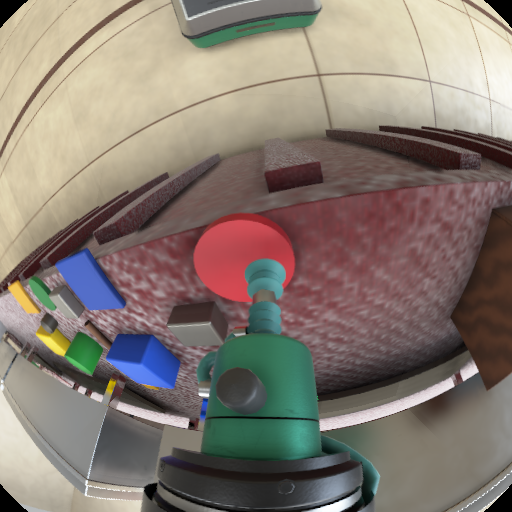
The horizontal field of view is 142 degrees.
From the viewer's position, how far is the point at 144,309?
21.1 cm

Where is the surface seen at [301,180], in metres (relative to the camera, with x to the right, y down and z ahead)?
(0.043, -0.071, 0.183)

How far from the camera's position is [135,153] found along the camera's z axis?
0.779 m

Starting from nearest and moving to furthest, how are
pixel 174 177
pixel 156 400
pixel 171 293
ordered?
pixel 171 293
pixel 174 177
pixel 156 400

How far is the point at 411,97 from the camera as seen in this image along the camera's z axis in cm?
54.9

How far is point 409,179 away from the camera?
0.430 feet

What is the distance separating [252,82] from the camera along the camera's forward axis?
24.14 inches

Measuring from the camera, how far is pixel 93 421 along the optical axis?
0.234 meters

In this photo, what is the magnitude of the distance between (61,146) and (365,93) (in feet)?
5.264

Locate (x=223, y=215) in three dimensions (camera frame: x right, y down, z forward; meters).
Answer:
(-0.025, -0.031, 0.154)

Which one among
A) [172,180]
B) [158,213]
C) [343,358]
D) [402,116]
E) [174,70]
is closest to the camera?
[343,358]

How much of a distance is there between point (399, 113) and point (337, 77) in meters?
0.328

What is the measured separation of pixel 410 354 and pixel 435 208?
292 millimetres

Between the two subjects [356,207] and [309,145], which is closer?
[356,207]

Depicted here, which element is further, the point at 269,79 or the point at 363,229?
the point at 269,79

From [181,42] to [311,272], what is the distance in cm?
102.1

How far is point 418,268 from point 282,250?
14.6 centimetres

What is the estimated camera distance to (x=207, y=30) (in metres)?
0.362

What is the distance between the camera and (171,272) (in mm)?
175

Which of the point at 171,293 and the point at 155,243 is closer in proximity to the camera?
the point at 155,243

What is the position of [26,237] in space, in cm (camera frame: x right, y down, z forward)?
(-218.2, -17.6, 107.5)

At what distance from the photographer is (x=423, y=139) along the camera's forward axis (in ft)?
0.742

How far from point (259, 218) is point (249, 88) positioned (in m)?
0.805
